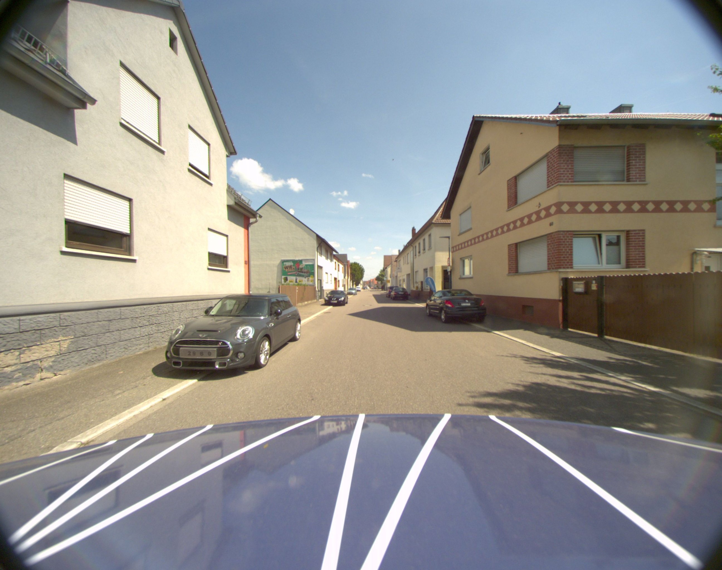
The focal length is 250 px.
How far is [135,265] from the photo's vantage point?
228 inches

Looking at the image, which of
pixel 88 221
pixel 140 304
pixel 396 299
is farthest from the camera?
pixel 396 299

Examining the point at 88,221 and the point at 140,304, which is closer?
the point at 88,221

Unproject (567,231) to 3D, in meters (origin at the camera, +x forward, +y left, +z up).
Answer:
(8.17, -6.60, 1.80)

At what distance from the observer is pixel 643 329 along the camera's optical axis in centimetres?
581

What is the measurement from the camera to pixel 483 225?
1314 cm

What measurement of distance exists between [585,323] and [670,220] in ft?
15.9

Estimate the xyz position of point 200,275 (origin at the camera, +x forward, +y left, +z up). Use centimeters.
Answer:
(810, 517, 39)

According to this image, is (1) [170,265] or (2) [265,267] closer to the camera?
(1) [170,265]

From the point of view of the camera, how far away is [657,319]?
5.53 m

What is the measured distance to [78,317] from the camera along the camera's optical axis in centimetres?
457

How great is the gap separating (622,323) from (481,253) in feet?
24.9

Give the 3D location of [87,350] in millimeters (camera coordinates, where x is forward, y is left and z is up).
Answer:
(4748, 5140, -1180)

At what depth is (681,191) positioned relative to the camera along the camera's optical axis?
26.9ft

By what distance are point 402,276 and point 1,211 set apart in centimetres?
4201

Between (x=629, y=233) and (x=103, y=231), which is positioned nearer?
(x=103, y=231)

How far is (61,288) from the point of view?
172 inches

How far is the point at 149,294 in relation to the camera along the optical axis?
6194 mm

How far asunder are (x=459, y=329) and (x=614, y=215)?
20.1 ft

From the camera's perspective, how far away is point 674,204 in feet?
27.0

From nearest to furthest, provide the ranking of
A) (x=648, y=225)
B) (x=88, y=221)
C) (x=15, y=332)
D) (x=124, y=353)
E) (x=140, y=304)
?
(x=15, y=332) → (x=88, y=221) → (x=124, y=353) → (x=140, y=304) → (x=648, y=225)

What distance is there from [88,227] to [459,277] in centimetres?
1639

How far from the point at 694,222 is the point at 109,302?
16.4 m
